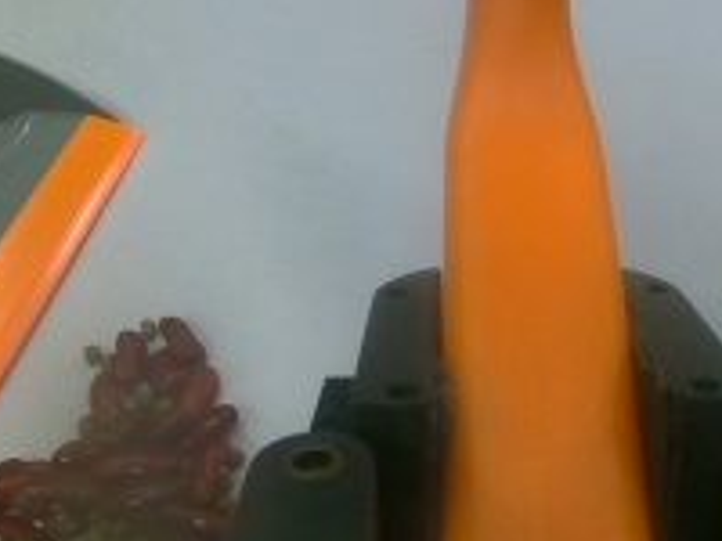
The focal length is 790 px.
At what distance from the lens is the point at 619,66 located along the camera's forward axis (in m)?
0.228

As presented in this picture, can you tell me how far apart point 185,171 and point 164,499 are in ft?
0.323

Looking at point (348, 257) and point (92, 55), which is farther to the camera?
point (92, 55)

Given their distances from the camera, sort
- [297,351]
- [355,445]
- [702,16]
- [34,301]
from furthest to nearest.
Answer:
1. [702,16]
2. [34,301]
3. [297,351]
4. [355,445]

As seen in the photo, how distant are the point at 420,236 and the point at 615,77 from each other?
81mm

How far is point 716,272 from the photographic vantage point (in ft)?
0.588

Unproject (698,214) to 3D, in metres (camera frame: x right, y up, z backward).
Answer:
(0.086, 0.014, -0.190)

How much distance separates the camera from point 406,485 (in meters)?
0.078

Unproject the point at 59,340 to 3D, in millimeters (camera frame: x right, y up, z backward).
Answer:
(-72, -17, -199)

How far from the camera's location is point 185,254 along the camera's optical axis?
0.210 meters

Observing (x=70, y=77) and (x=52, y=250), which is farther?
(x=70, y=77)

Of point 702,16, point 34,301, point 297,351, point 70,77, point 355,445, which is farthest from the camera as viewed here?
point 70,77

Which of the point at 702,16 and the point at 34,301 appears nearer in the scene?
the point at 34,301

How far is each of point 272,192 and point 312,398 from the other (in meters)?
0.066

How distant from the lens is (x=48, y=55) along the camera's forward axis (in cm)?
27.3

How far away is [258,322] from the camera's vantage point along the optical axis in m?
0.192

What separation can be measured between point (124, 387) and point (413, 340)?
0.373 ft

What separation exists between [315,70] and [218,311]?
0.092m

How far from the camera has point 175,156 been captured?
23.3 cm

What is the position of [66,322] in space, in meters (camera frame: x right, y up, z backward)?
(-0.072, -0.013, -0.202)

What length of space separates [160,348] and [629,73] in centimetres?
15.2

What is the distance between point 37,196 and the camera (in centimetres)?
22.9

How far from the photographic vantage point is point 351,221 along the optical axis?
0.207 m
